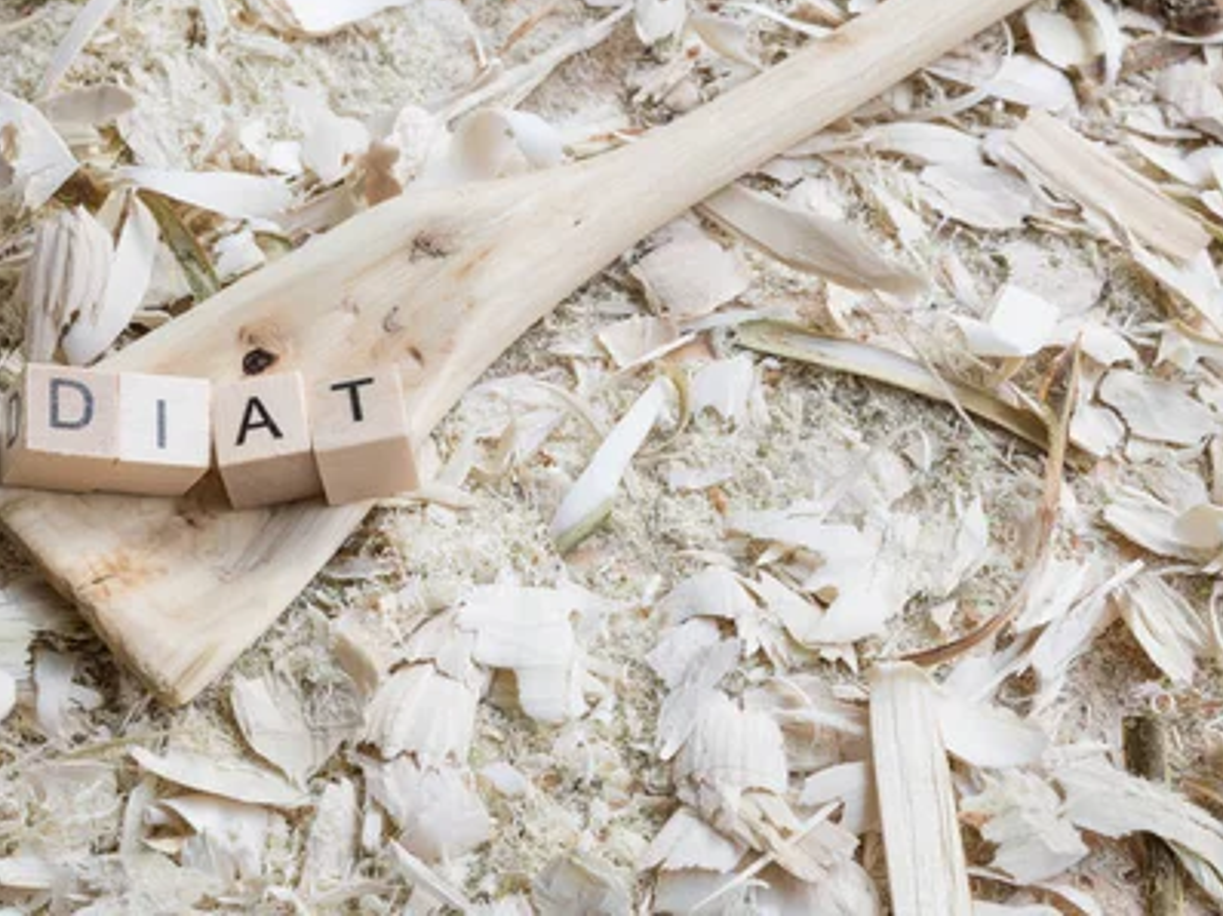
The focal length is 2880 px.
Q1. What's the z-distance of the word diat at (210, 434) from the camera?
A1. around 29.9 centimeters

